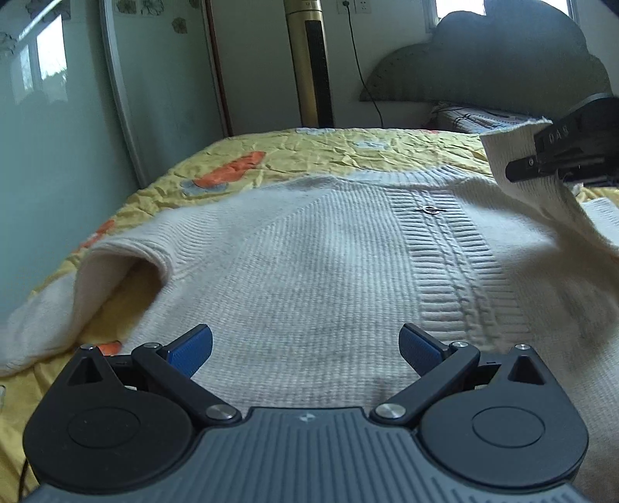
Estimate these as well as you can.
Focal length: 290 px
### Let me check the distance from the surface at (371, 284) to the surface at (279, 187).
21.7 cm

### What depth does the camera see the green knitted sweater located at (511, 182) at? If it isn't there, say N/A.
N/A

### Estimate, in the real 3D scene, the distance from the surface at (293, 321) to the surface at (104, 301).
18.6 cm

### Where in the image can you see the sweater? If it isn't there, say N/A.
(310, 279)

